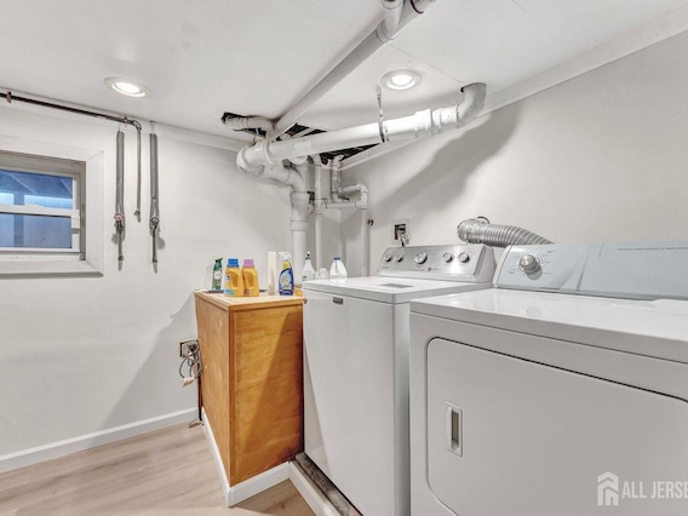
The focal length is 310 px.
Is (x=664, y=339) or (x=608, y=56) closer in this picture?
(x=664, y=339)

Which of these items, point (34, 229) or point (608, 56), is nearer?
point (608, 56)

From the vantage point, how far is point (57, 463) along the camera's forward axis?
77.3 inches

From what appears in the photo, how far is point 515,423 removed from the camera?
28.3 inches

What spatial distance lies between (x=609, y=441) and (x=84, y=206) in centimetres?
284

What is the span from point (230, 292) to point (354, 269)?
1.28 m

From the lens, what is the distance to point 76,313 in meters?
2.08

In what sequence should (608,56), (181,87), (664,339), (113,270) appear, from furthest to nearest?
(113,270) → (181,87) → (608,56) → (664,339)

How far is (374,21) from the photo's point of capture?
1.26 meters

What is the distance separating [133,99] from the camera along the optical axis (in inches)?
78.7

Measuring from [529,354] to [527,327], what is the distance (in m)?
0.06

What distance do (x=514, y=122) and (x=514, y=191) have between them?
1.29 ft

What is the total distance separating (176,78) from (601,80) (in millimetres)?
2155

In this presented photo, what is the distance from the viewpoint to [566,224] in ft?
4.89

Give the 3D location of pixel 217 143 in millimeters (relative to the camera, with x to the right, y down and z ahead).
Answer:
(-1009, -921, 2539)

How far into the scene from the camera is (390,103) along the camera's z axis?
1950mm

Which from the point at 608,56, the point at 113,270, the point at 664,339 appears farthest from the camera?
the point at 113,270

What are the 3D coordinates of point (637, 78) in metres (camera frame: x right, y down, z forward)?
(1.27, -0.78, 1.26)

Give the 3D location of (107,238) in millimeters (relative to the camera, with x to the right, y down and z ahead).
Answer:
(-1588, -134, 2167)

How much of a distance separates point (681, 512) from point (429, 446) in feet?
1.89

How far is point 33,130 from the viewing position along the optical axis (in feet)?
6.52

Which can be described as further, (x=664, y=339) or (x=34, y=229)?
(x=34, y=229)

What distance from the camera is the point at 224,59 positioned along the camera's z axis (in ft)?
5.12
